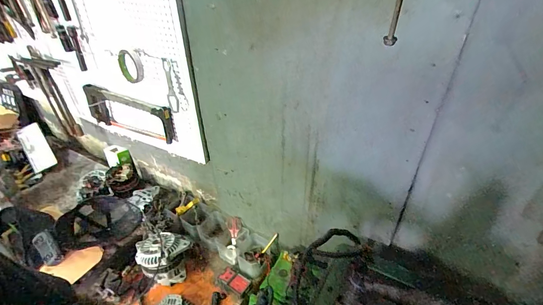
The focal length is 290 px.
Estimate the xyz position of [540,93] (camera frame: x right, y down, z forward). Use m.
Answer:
(0.419, -0.092, 0.466)

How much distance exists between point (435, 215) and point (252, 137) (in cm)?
47.4

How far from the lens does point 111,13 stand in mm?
786

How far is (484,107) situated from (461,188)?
173 mm

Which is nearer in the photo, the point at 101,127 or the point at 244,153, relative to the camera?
the point at 244,153

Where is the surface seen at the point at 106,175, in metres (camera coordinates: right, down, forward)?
(-0.672, 0.094, 1.190)

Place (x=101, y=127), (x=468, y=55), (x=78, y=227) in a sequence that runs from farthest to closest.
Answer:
(x=101, y=127)
(x=78, y=227)
(x=468, y=55)

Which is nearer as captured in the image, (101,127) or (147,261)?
(147,261)

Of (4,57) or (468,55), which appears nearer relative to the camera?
(468,55)

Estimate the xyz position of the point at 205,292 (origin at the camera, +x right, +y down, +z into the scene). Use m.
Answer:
(-0.215, 0.458, 0.948)

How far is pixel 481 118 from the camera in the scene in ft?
1.694

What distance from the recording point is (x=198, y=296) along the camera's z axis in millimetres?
942

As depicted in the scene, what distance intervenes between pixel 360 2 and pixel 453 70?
0.627 feet

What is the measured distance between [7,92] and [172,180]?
3.338 ft

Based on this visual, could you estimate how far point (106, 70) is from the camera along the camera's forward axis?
3.154 feet

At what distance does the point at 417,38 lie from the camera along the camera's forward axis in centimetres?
48.7

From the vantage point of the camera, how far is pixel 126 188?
45.91 inches

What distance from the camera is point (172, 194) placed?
4.128ft

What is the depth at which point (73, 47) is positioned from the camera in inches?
35.65

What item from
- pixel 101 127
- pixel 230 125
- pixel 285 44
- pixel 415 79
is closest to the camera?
pixel 415 79

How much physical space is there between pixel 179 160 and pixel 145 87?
11.96 inches

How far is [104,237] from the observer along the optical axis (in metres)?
1.021

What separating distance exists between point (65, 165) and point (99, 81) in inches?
24.55
